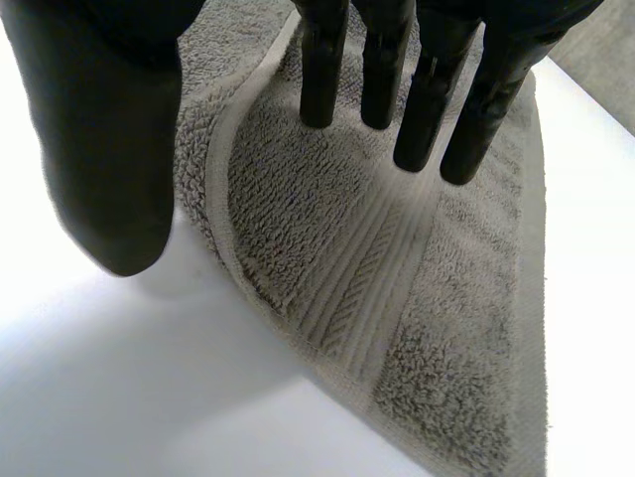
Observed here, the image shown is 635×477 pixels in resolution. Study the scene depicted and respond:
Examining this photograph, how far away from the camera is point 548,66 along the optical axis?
0.571m

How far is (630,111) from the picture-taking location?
55.2 cm

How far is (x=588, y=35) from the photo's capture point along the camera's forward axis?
22.50 inches

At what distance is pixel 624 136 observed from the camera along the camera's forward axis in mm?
524

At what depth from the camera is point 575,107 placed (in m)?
0.507

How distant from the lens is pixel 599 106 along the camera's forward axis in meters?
0.562

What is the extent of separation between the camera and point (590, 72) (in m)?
0.578
